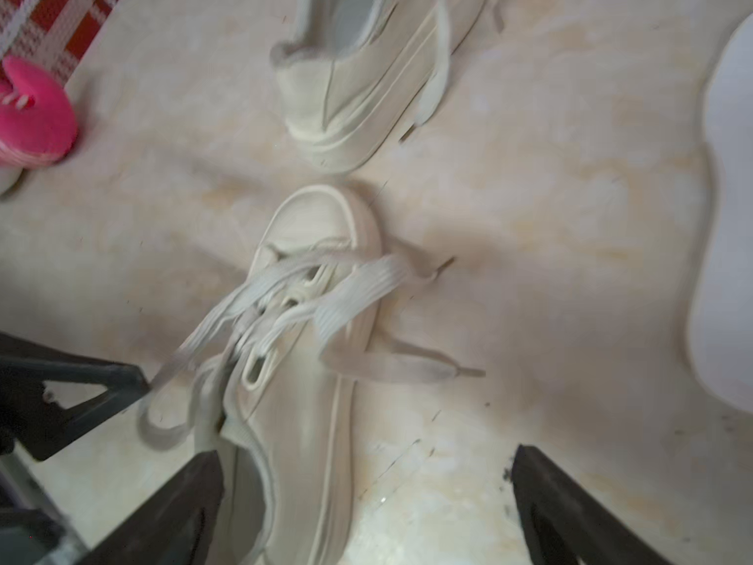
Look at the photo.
The side of the gripper that the insole at (745,325) is on is the right.
Looking down the gripper's axis, the fingertips are behind the insole at (745,325) by 8.9 centimeters.
